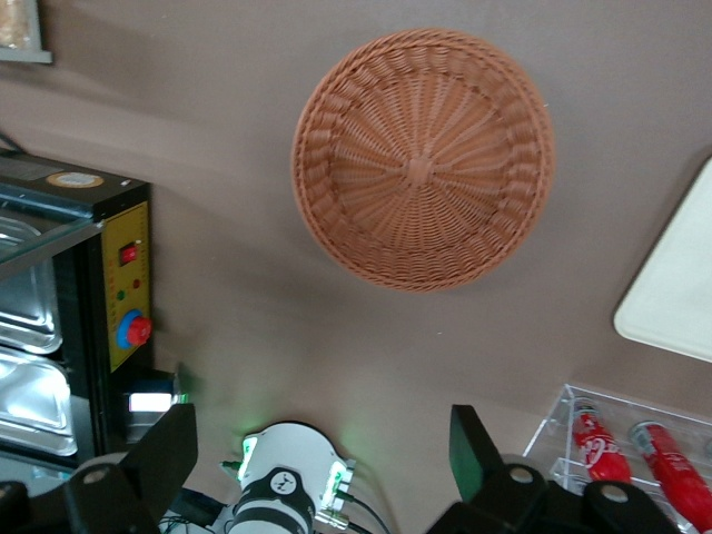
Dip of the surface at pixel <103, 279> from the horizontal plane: 80 degrees
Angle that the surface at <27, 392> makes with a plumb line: 89 degrees
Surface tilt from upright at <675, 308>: 90 degrees
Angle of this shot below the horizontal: 65 degrees
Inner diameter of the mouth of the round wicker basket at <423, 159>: 0.275 m
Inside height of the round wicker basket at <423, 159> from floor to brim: 0.051 m
